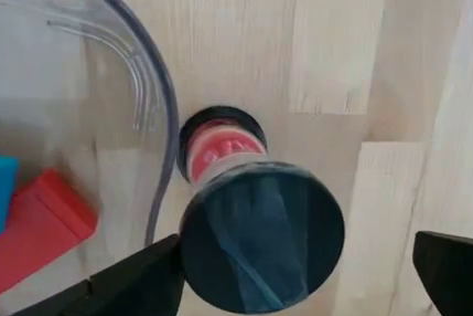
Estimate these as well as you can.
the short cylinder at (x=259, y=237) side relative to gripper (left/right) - Left
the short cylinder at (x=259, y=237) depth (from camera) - 3.8 inches
